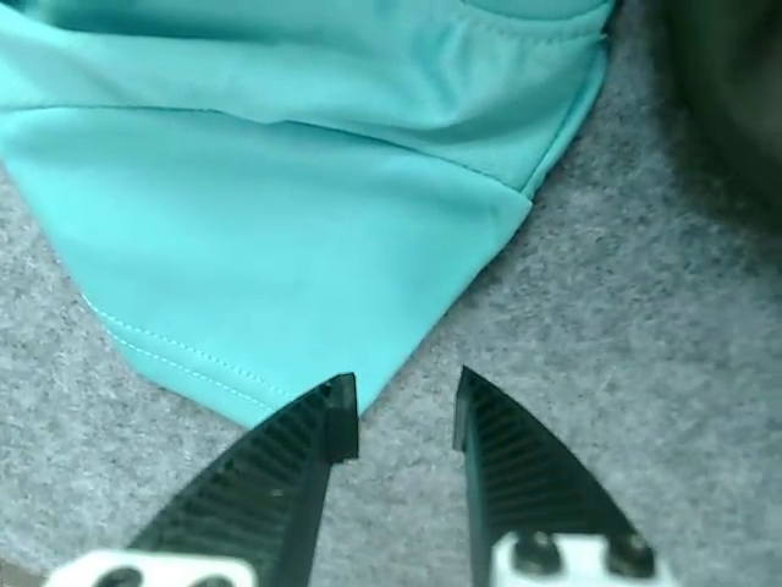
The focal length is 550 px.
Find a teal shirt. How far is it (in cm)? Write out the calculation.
Position in the image: (282, 184)
Edges: (34, 213), (528, 213)
Apparent span = 528 - 34 = 494 px
Real span ≈ 12.8 cm
Depth = focal length · real span / apparent span = 550 · 12.8 / 494 = 14.3 cm
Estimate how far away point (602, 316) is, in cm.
15.2
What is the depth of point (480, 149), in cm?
13.5
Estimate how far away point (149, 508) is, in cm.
18.9
